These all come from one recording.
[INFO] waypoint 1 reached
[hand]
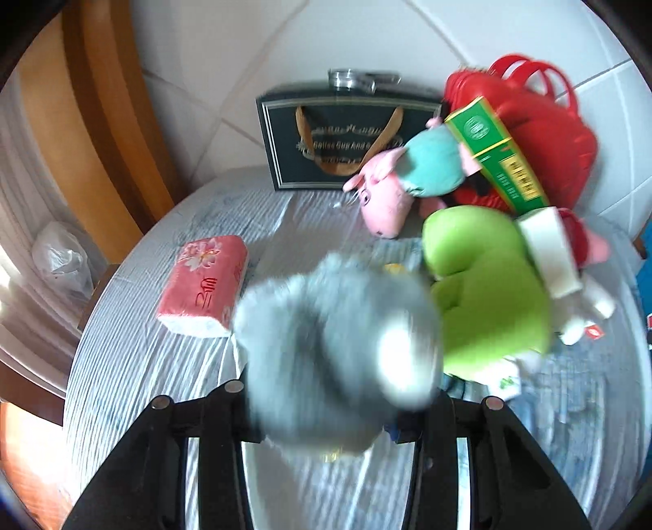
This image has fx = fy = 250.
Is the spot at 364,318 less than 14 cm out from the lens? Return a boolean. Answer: true
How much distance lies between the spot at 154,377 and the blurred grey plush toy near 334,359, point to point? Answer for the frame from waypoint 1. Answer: 28 cm
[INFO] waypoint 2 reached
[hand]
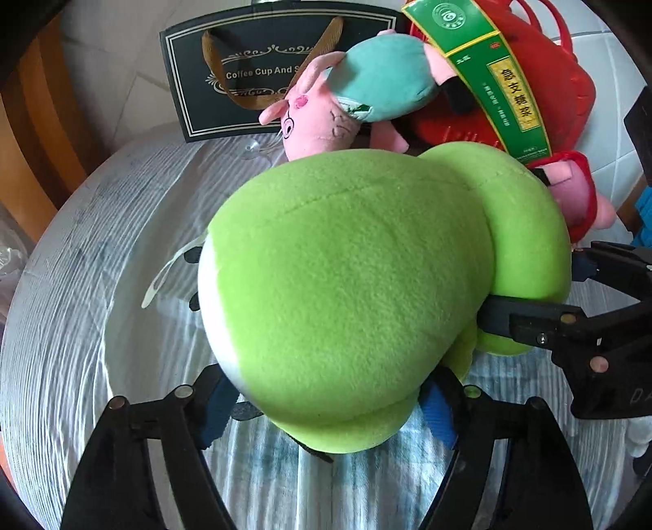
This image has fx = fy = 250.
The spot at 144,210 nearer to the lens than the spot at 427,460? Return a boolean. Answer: false
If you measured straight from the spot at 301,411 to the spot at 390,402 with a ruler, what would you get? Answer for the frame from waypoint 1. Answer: 3 cm
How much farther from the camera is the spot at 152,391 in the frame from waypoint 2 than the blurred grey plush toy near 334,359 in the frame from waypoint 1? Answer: 5 cm
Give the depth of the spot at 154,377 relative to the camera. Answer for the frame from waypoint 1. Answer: 23 cm
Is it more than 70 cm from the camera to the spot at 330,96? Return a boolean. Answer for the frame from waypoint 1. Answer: false
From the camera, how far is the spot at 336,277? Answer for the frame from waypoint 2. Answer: 7 cm
